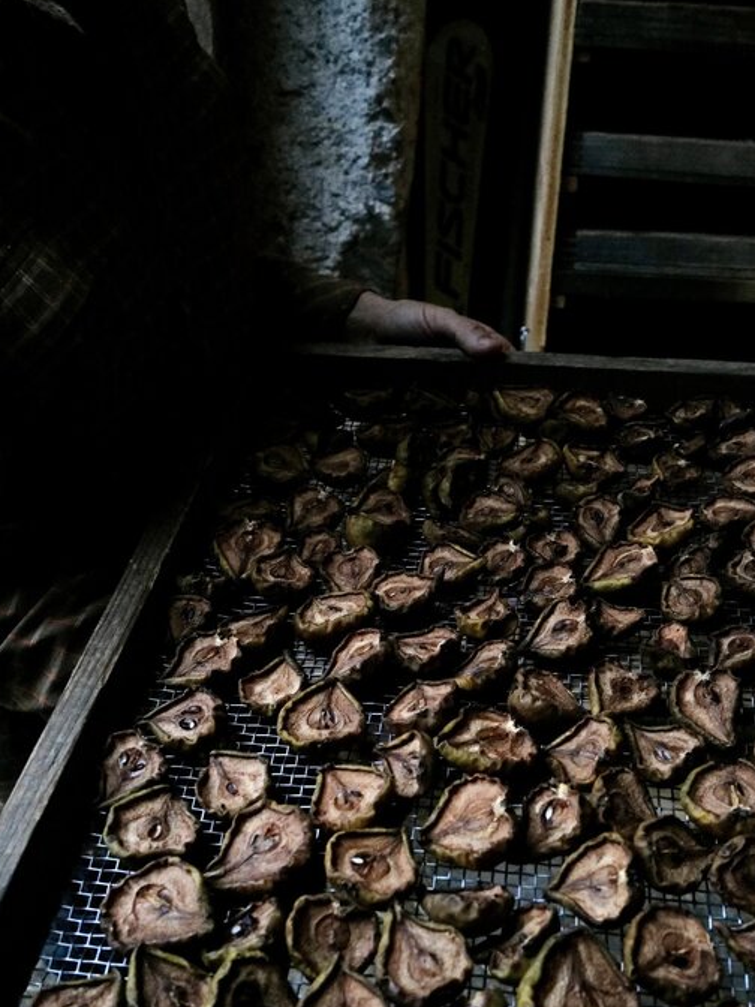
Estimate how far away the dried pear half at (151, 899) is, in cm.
58.7
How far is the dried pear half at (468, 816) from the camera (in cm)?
62.7
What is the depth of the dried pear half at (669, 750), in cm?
67.3
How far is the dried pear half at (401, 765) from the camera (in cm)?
66.0
